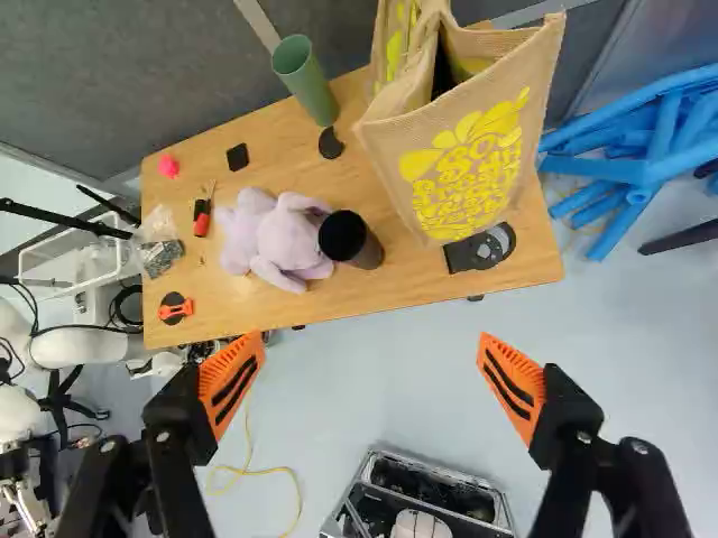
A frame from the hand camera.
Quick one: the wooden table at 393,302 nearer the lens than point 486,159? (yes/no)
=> No
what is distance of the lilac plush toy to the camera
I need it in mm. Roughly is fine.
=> About 490mm
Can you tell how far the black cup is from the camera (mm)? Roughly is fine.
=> About 553mm
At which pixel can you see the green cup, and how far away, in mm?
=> 306,77, 539mm
